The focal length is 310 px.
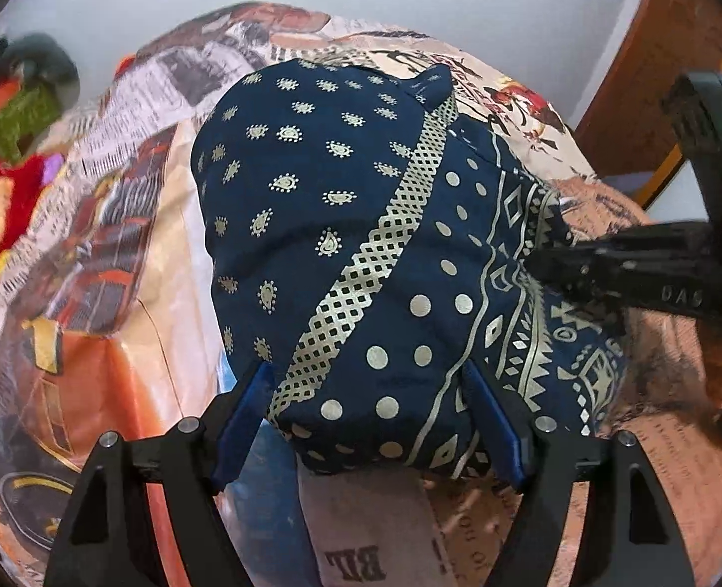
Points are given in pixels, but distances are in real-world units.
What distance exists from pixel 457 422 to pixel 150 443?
0.100 m

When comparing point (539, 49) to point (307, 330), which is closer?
point (307, 330)

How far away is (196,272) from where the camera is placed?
216 millimetres

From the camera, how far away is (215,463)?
6.2 cm

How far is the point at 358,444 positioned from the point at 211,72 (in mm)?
497

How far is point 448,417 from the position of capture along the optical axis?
9.8 centimetres

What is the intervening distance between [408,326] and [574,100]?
2516mm

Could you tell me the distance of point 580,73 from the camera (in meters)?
1.265

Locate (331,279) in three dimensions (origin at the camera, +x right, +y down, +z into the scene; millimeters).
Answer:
(-10, -5, 107)

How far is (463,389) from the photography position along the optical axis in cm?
10.5

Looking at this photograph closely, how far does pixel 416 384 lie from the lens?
102 mm

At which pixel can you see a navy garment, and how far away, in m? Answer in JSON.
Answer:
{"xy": [368, 237], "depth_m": 0.111}

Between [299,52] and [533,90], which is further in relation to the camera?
[533,90]

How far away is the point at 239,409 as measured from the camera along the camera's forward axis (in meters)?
0.081

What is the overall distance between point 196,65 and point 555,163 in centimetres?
53.1

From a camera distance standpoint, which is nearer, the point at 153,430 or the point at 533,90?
the point at 153,430

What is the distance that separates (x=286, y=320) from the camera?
10.7cm

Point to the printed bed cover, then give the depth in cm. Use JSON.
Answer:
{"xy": [118, 262], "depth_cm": 19.4}

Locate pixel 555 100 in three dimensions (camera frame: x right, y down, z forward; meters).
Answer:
(1.368, -1.352, 1.501)
